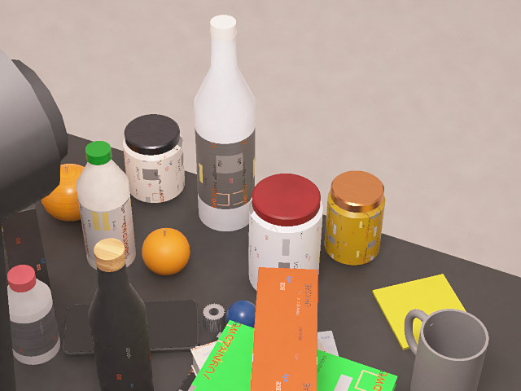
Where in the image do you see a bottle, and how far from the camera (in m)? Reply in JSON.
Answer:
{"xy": [225, 135], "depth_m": 1.245}

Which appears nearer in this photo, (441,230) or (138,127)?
(138,127)

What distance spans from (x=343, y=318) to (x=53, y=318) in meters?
0.347

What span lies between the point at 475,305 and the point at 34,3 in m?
2.218

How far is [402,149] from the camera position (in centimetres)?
262.0

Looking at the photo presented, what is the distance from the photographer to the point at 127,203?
1.244 m

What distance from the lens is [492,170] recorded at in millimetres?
2561

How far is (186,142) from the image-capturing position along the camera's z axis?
263.1 cm

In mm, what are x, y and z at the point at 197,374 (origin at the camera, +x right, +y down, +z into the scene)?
(-71, 201, 1146)

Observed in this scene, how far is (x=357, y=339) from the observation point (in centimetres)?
121.9

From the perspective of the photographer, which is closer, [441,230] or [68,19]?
[441,230]

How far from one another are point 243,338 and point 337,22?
2.062 m

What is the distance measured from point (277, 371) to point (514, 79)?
2.065 metres

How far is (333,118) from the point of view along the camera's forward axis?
2.713 m

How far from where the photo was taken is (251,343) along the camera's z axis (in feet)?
3.699

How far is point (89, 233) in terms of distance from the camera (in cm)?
125.8

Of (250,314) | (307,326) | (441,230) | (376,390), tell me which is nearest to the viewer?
(307,326)

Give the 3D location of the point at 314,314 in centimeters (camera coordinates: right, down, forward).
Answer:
(5.5, 11.9, 102.7)
